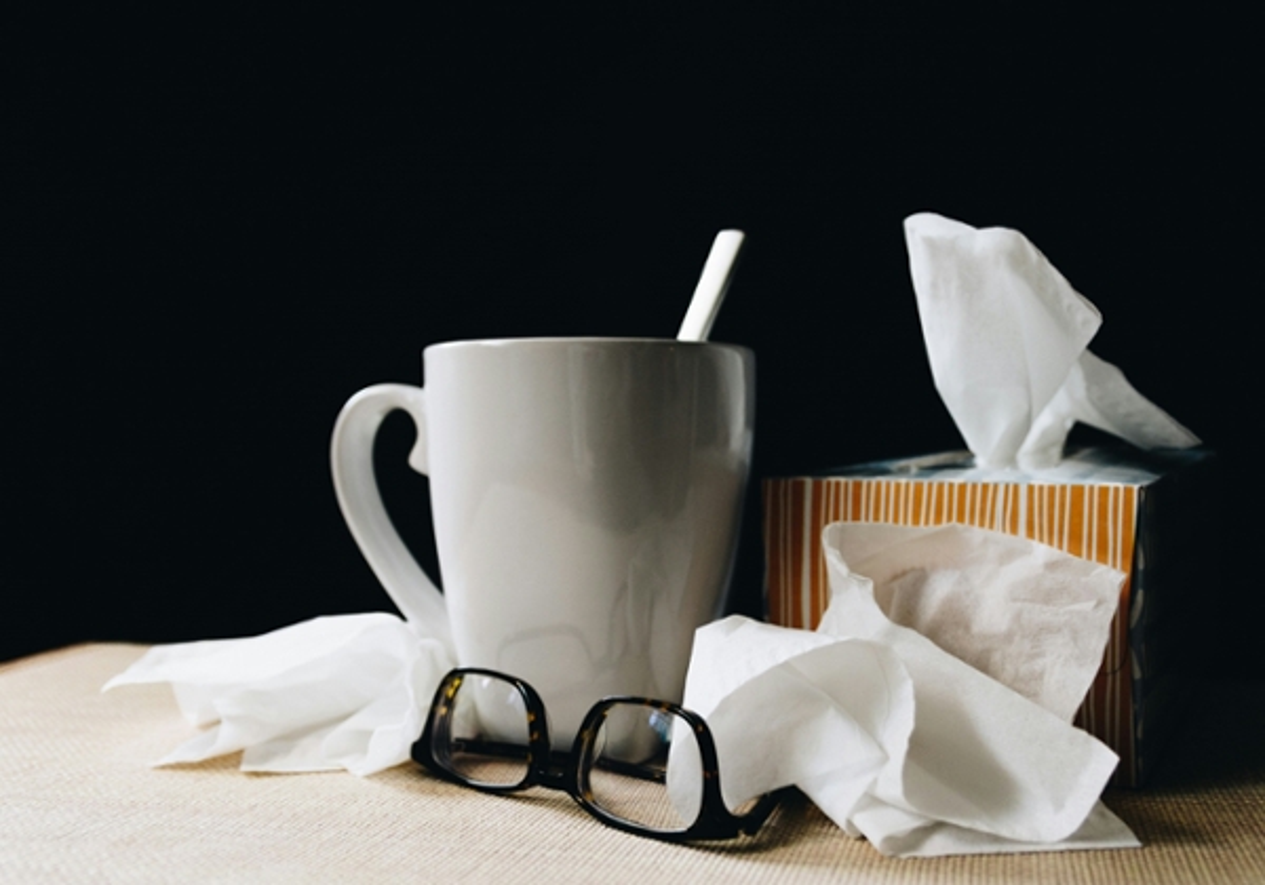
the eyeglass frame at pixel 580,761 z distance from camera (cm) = 49.7
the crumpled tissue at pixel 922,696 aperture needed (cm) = 11.1
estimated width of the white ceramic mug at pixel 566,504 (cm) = 12.1
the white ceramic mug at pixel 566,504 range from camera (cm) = 51.8
